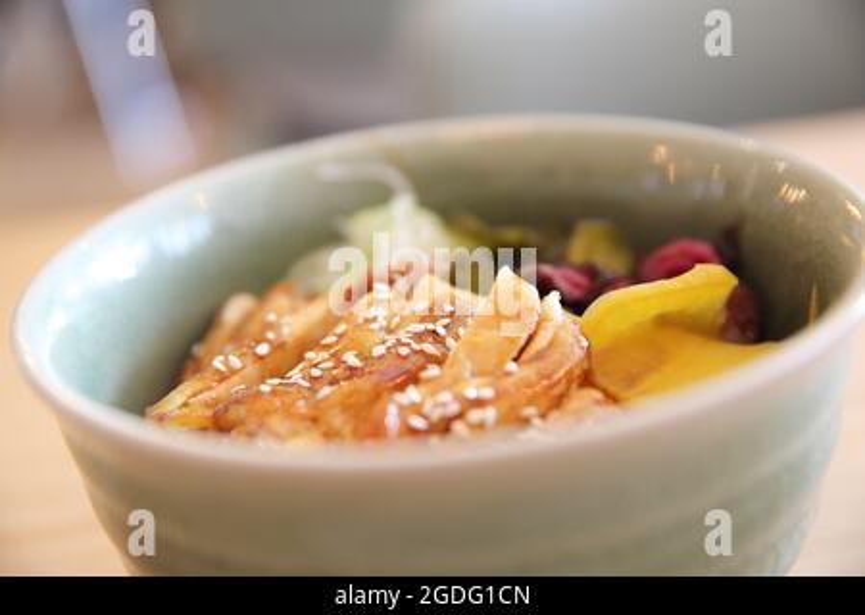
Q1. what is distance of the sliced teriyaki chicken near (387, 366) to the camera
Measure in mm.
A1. 262 millimetres

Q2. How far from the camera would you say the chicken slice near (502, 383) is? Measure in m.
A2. 0.248 metres

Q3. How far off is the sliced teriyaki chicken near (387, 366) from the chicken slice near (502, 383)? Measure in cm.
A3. 2.3 centimetres

